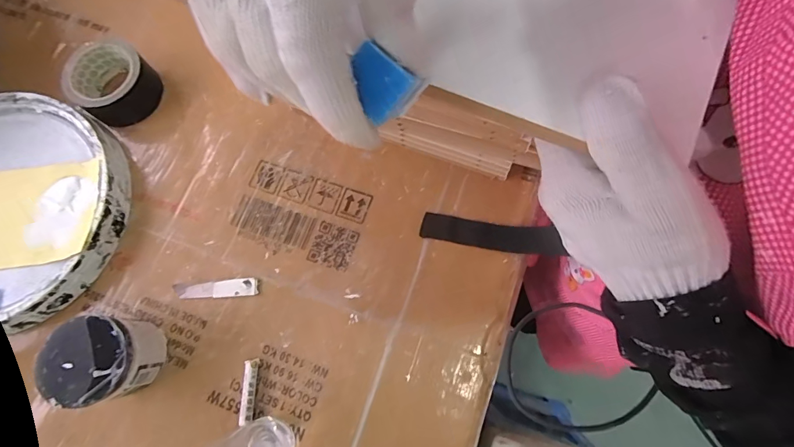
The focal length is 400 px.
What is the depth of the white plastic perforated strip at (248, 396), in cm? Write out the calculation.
Edge pixels: (253, 359), (245, 424)
Physical size across the view ~ 7.0 cm
Apparent size = sqrt((253 - 245)**2 + (424 - 359)**2) = 65 px
Depth = focal length * physical size / apparent size = 400 * 7.0 / 65 = 43.1 cm
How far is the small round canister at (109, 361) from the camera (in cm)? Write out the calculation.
Edge pixels: (35, 379), (166, 337)
Physical size across the view ~ 14.2 cm
Apparent size = sqrt((166 - 35)**2 + (379 - 337)**2) = 138 px
Depth = focal length * physical size / apparent size = 400 * 14.2 / 138 = 41.2 cm
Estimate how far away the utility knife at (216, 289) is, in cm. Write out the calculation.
Edge pixels: (175, 292), (259, 286)
Physical size across the view ~ 9.7 cm
Apparent size = sqrt((259 - 175)**2 + (292 - 286)**2) = 84 px
Depth = focal length * physical size / apparent size = 400 * 9.7 / 84 = 46.2 cm
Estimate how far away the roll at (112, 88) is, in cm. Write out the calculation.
Edge pixels: (71, 54), (156, 109)
Physical size across the view ~ 13.0 cm
Apparent size = sqrt((156 - 71)**2 + (109 - 54)**2) = 101 px
Depth = focal length * physical size / apparent size = 400 * 13.0 / 101 = 51.5 cm
